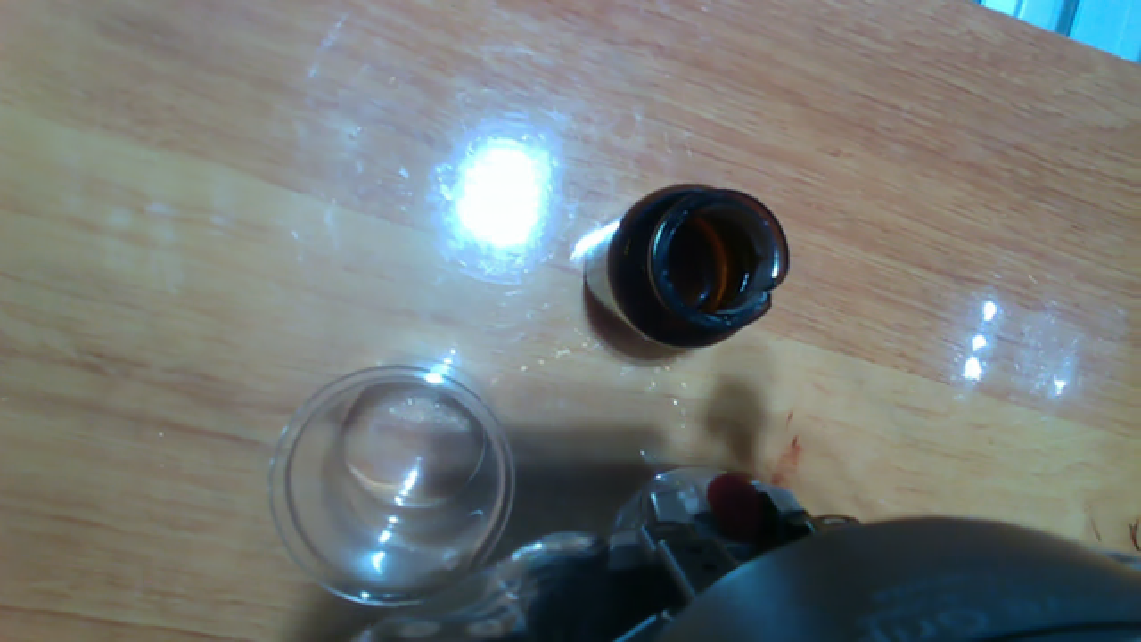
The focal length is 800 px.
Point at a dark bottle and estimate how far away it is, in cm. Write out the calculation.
Position in the image: (687, 268)
Edge pixels: (633, 326), (756, 202)
Apparent size = √((756 - 633)² + (326 - 202)²) = 175 px
True size ≈ 5.7 cm
Distance = focal length · true size / apparent size = 800 · 5.7 / 175 = 26.1 cm
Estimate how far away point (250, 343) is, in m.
0.32
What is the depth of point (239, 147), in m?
0.32
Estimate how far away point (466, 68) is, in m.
0.33
